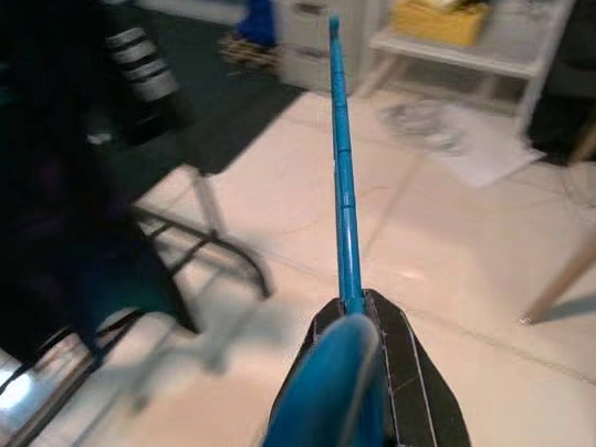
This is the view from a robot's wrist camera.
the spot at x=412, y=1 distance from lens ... 127.8 cm
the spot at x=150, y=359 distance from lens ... 90.6 cm
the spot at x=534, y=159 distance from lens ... 121.7 cm
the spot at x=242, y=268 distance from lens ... 103.5 cm
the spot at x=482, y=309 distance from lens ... 92.3 cm
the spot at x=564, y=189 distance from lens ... 113.4 cm
